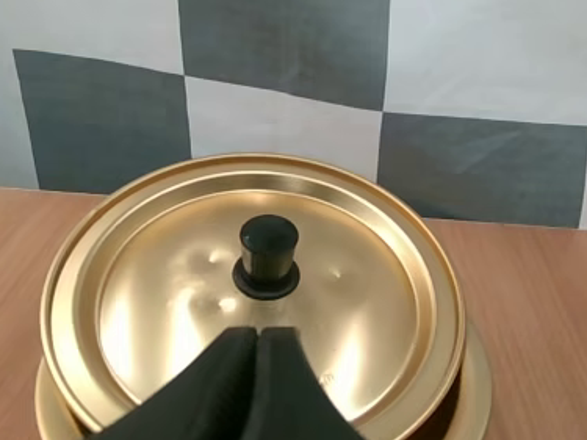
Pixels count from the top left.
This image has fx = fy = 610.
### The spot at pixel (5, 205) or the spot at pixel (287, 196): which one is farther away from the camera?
The spot at pixel (5, 205) is further.

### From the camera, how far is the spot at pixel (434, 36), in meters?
0.420 m from the camera.

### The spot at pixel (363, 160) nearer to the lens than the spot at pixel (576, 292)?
no

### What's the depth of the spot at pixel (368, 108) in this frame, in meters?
0.441 m from the camera.

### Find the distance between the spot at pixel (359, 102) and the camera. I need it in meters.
The camera is 0.440 m from the spot at pixel (359, 102).

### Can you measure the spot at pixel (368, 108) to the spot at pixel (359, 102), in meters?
Approximately 0.008 m.

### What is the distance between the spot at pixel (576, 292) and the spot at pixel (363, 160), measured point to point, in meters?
Roughly 0.175 m in a straight line.

